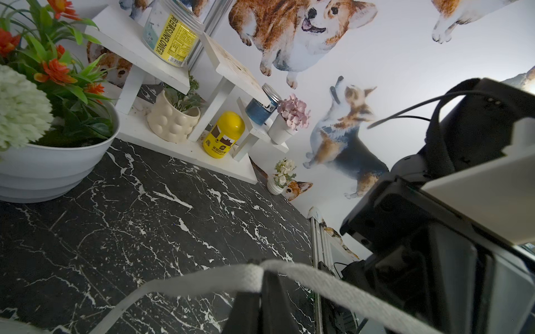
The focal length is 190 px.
Query: Provide the 3D position vector of the tongue in the camera's frame, axes x right, y up, z backward, in millimeters.
Result: (144, 403, -585)
